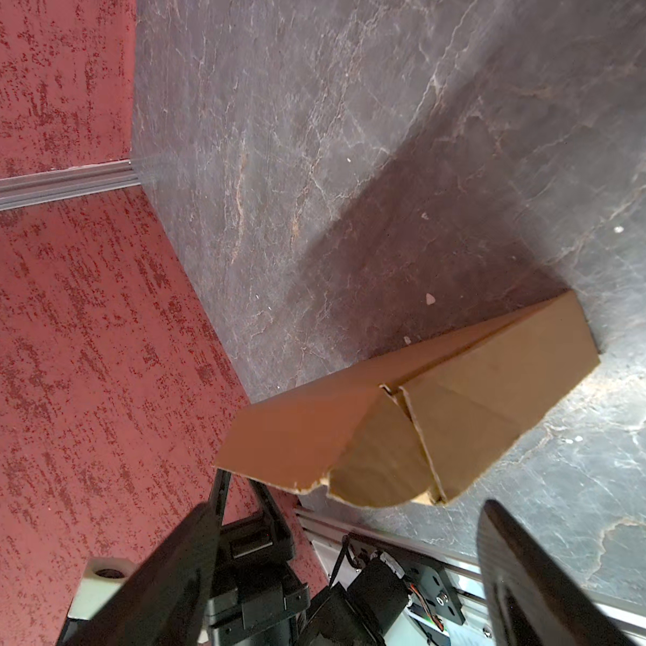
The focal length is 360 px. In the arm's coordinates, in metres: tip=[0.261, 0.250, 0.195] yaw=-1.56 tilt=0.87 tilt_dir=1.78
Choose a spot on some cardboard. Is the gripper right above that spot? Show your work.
Cardboard: at (393, 432)
Going straight down, the gripper lands at: (595, 276)
Error right in the image ≈ -0.011 m
Error up in the image ≈ -0.007 m
Image right, in the arm's axes = (cos(yaw), sin(yaw)) = (cos(-1.56), sin(-1.56)) = (0.011, -1.000)
Image up, in the arm's axes = (-sin(yaw), cos(yaw)) = (1.000, 0.011)
Move = error right * image right + error up * image up = -0.011 * (0.011, -1.000) + (-0.007) * (1.000, 0.011) = (-0.007, 0.011) m
Goal = tip + move = (0.261, 0.250) + (-0.007, 0.011) = (0.254, 0.261) m
Length of the move = sqrt((-0.007)^2 + 0.011^2) = 0.013 m
Lined up (within 0.02 m)? 0.013 < 0.02, so yes
